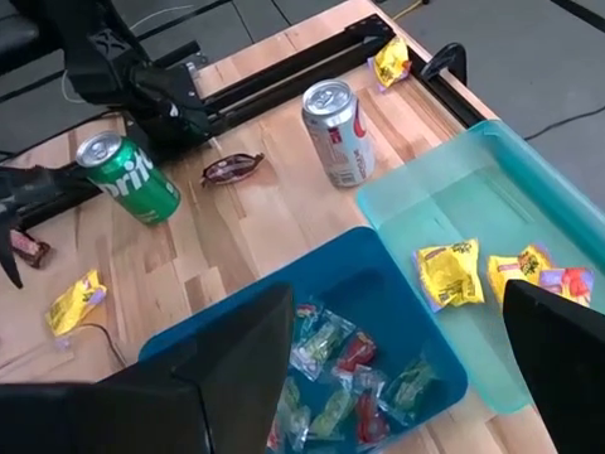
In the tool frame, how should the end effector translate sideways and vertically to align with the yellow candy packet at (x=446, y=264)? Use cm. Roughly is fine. 7 cm to the right and 13 cm down.
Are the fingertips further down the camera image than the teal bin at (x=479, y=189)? Yes.
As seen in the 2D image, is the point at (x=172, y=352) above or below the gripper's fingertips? Below.
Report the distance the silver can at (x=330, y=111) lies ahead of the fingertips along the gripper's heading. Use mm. Approximately 345 mm.
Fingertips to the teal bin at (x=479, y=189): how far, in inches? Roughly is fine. Approximately 16 in.
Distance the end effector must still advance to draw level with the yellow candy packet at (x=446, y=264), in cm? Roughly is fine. Approximately 29 cm.
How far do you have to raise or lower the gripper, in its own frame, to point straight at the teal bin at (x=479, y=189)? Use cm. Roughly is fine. 7 cm down.
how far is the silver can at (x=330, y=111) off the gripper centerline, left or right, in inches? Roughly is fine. 2 in to the left.
